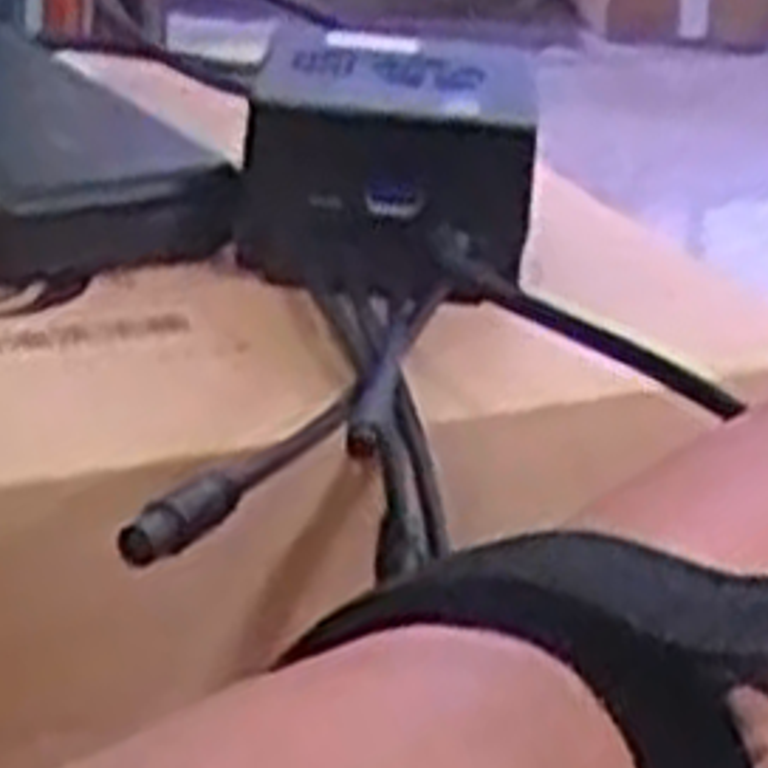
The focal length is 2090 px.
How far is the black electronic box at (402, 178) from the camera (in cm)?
53.2
